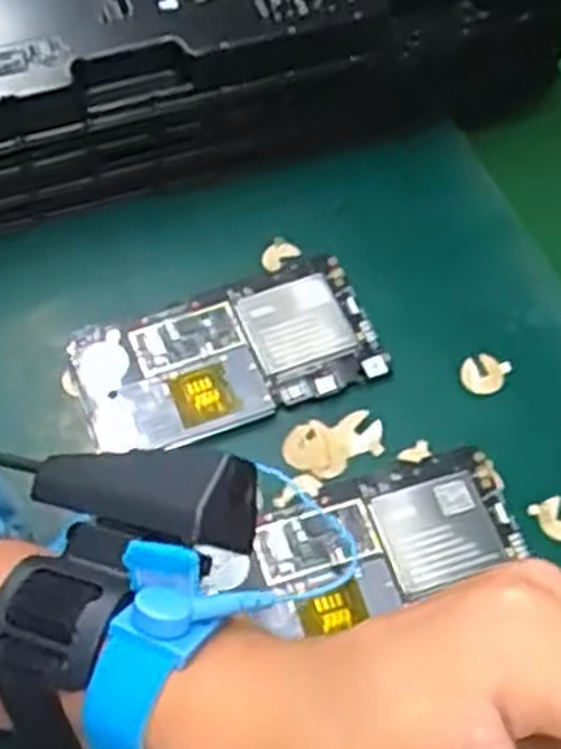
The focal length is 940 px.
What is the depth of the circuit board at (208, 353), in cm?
39.5
